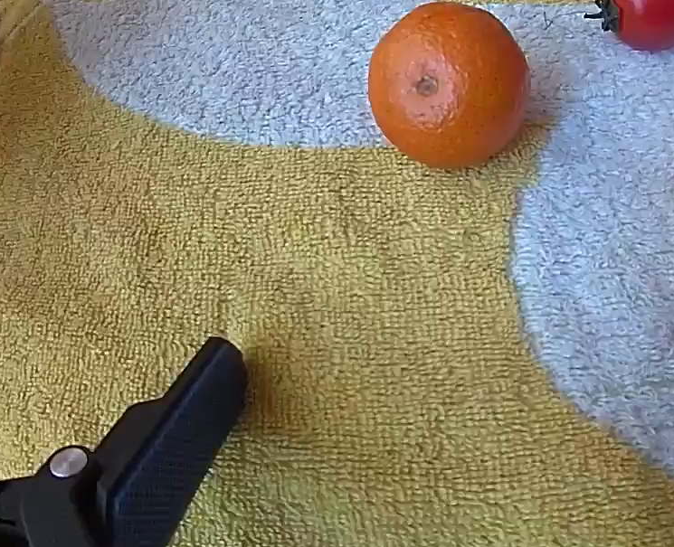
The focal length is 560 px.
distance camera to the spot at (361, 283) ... 5 in
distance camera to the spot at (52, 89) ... 7 in
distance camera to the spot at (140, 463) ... 3 in
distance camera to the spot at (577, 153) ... 5 in
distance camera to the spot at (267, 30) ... 7 in
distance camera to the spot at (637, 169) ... 5 in
